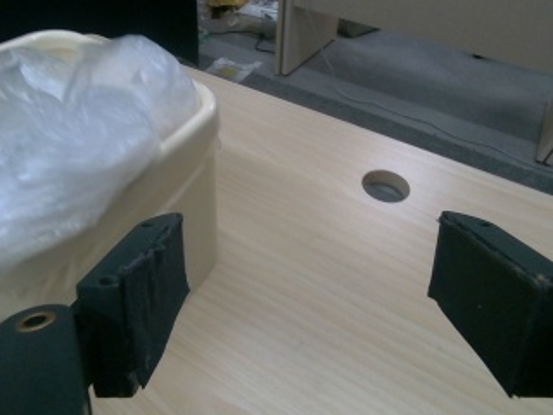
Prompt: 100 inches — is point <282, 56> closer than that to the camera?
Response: yes

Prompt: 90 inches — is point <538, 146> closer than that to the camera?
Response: yes

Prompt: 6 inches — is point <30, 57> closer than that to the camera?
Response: no

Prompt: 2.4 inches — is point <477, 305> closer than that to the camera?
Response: no

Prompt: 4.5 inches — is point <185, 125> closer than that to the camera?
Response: no

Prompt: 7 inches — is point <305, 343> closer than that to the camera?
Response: no

